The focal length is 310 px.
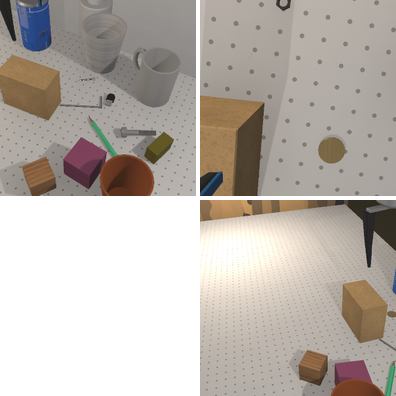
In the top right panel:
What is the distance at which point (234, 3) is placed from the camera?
0.24 m

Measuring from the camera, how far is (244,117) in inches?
7.46

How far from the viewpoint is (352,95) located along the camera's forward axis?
0.794 ft

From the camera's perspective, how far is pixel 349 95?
0.24m
